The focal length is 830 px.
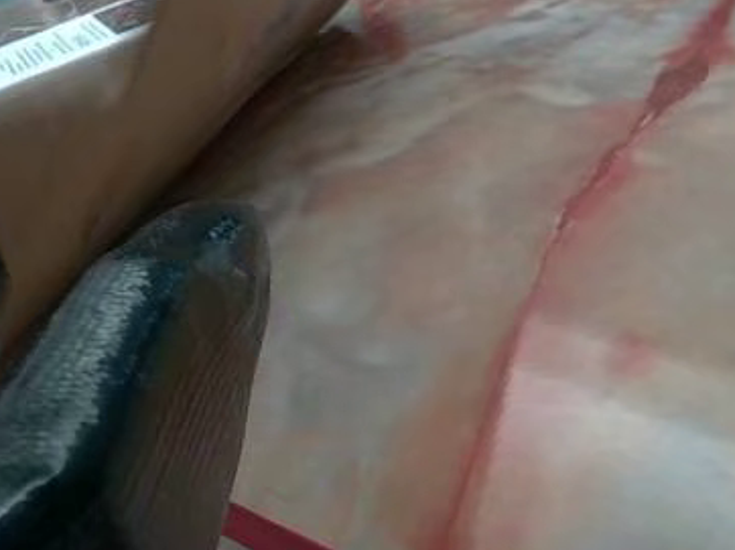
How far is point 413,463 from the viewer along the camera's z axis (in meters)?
0.157

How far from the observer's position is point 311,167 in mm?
264

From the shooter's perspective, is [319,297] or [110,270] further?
[319,297]

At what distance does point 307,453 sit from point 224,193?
0.120 m

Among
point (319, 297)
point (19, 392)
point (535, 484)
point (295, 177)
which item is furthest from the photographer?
point (295, 177)

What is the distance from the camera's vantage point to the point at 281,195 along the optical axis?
0.832 ft

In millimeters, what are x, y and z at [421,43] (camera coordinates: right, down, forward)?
(22, -92, 330)

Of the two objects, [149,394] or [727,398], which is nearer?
[149,394]

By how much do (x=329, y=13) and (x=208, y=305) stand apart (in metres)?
0.271

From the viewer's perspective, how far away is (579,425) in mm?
153

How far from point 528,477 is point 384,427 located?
0.033 meters

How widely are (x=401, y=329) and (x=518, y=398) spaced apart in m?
0.037

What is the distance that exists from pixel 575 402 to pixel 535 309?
3.0 centimetres

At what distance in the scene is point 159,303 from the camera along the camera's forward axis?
0.226ft

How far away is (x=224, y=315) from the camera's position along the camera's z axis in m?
0.080

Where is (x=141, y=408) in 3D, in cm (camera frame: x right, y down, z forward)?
(-1.7, 1.0, 6.3)

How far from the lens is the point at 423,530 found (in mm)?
145

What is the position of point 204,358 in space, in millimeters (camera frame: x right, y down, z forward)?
(-14, 7, 75)

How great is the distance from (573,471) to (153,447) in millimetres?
99

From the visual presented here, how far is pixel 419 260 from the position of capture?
20.9cm

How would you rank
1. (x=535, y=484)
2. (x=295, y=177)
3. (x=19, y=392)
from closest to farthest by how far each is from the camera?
(x=19, y=392) → (x=535, y=484) → (x=295, y=177)

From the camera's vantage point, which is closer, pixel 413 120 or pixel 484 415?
pixel 484 415

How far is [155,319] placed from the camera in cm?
6.8
